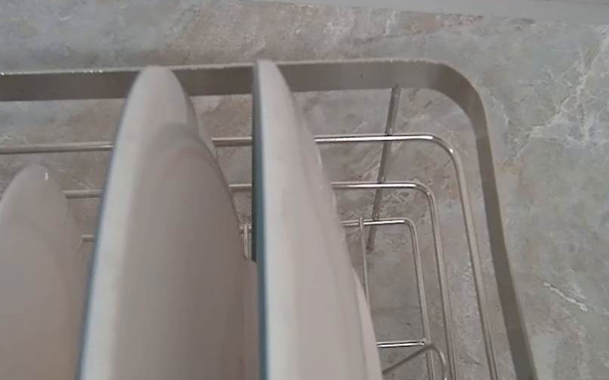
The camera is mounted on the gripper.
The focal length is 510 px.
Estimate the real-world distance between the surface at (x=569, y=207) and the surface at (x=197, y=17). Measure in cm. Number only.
26.6

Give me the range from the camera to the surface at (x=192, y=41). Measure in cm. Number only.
36.4

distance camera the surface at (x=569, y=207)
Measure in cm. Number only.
30.0

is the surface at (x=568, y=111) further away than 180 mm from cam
yes

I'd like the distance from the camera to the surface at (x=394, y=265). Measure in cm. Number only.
28.5

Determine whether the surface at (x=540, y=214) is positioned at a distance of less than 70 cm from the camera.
yes

